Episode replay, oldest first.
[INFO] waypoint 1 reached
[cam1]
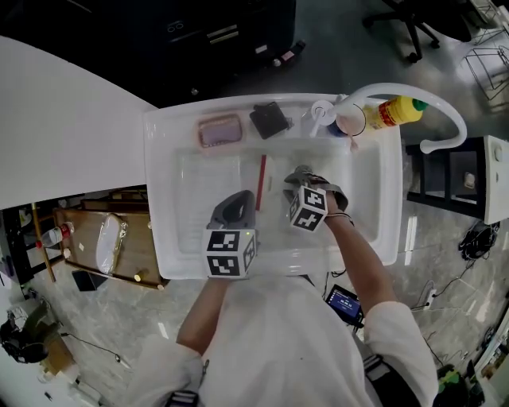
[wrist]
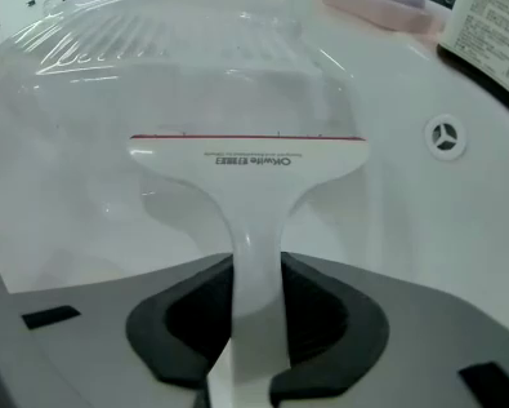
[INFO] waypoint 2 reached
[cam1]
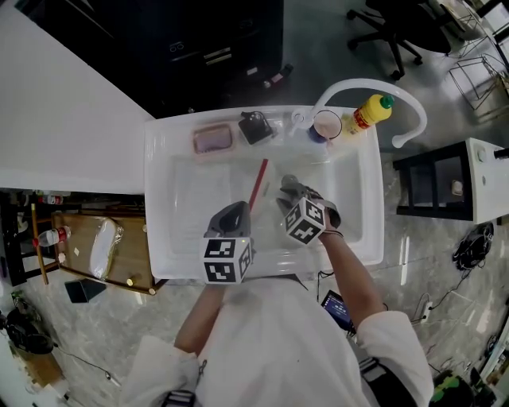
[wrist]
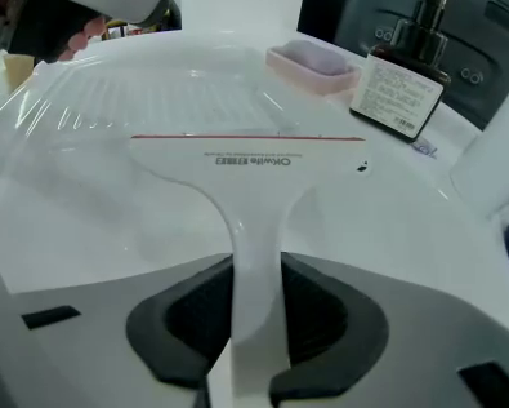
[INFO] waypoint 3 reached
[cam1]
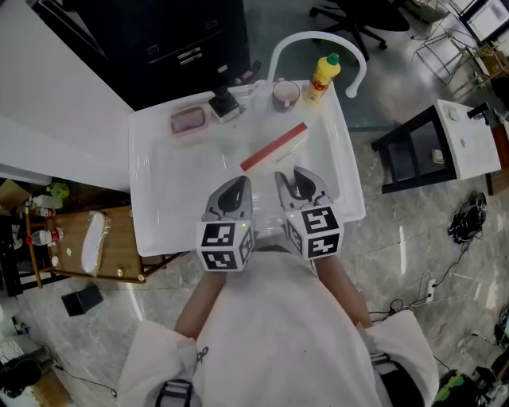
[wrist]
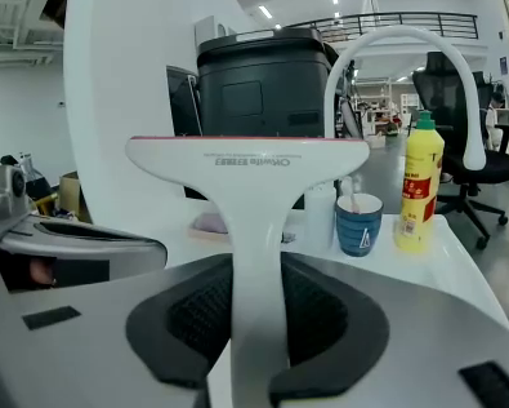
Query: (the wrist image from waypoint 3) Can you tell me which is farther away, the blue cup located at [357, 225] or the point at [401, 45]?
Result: The point at [401, 45].
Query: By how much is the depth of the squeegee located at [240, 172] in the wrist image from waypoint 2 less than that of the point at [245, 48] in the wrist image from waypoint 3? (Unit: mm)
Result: 431 mm.
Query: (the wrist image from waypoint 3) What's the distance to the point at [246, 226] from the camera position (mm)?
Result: 100 mm.
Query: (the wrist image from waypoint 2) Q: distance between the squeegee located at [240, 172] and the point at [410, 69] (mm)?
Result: 142 mm.
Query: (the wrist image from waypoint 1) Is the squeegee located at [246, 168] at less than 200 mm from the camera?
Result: Yep.
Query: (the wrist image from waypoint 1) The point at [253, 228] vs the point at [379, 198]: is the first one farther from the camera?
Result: Nope.
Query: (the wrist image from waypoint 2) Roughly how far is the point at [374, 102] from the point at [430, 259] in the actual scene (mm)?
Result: 140 mm.
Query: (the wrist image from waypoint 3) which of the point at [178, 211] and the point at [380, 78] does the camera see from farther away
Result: The point at [380, 78].
